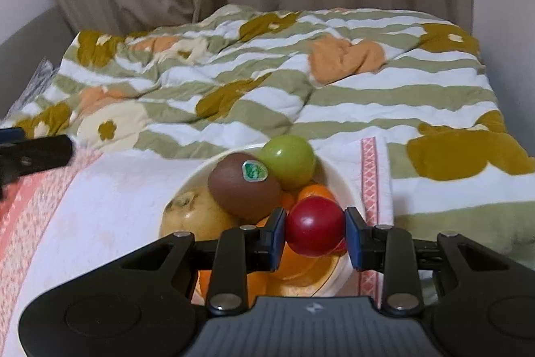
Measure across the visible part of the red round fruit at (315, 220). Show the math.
Real size: about 2.8 cm
Edges: (315, 196), (315, 257)
Size in the image = 257 - 196 = 61 px
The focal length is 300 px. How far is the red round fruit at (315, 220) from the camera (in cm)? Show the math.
Depth = focal length * real size / size in the image = 300 * 2.8 / 61 = 13.8 cm
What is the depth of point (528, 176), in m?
0.375
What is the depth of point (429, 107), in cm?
65.9
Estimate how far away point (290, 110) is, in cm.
70.8
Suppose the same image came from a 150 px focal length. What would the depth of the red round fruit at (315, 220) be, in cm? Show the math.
Depth = focal length * real size / size in the image = 150 * 2.8 / 61 = 6.9 cm
